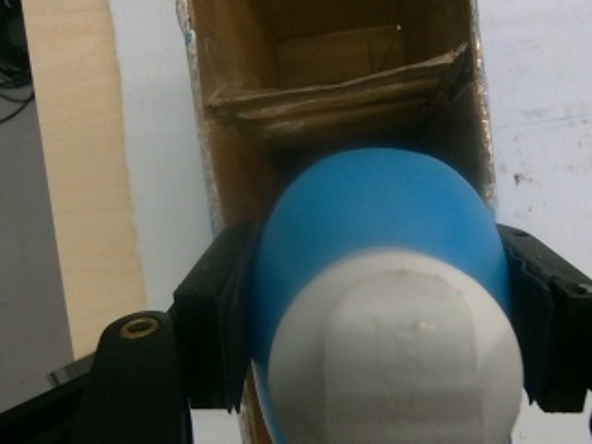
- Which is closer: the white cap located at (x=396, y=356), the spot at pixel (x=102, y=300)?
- Between the white cap located at (x=396, y=356) and the spot at pixel (x=102, y=300), the one closer to the camera is the white cap located at (x=396, y=356).
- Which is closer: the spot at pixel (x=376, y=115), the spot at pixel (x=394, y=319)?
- Between the spot at pixel (x=376, y=115) and the spot at pixel (x=394, y=319), the one closer to the camera is the spot at pixel (x=394, y=319).
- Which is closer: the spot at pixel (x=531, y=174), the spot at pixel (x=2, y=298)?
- Between the spot at pixel (x=531, y=174) and the spot at pixel (x=2, y=298), the one closer to the camera is the spot at pixel (x=531, y=174).
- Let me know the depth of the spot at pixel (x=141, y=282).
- The picture puts the spot at pixel (x=141, y=282) at a depth of 35.8 cm.
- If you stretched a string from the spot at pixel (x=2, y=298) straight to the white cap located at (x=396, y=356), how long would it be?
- The straight-line distance between the spot at pixel (x=2, y=298) and the white cap located at (x=396, y=356) is 138.5 cm.
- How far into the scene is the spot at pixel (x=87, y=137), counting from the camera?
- Relative to the camera, the spot at pixel (x=87, y=137) sits at a depth of 36.7 cm.
